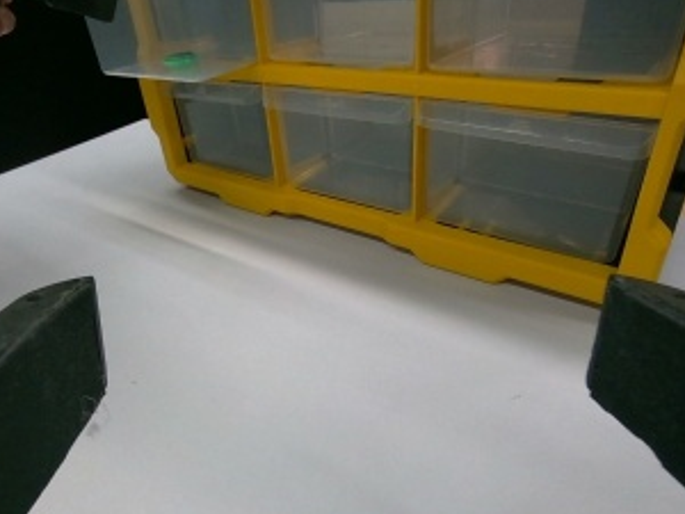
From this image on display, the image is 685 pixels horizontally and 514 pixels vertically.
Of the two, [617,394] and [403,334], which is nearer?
[617,394]

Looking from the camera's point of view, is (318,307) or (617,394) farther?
(318,307)

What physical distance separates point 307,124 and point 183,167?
6.04 inches

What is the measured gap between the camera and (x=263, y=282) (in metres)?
0.329

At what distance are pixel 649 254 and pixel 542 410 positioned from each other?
95 mm

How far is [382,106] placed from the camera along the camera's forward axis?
0.301 m

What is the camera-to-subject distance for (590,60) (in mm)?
238

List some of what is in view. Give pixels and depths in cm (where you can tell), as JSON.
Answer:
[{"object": "cabinet", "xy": [455, 90], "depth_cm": 27.2}, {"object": "drawer", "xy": [170, 39]}]

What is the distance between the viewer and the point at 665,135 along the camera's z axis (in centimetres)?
22.6

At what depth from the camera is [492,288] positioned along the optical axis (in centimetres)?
30.8

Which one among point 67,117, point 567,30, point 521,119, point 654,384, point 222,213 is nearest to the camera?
point 654,384

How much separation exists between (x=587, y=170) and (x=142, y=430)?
0.842 feet

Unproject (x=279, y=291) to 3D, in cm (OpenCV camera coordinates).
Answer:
(-4.1, 2.2, 32.0)

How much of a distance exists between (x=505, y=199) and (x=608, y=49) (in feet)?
0.304

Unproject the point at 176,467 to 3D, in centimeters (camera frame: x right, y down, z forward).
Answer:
(-7.3, 9.3, 21.3)

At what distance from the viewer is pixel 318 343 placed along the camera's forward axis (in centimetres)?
27.5

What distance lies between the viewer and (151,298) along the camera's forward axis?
322 millimetres

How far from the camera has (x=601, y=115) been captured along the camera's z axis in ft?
0.802
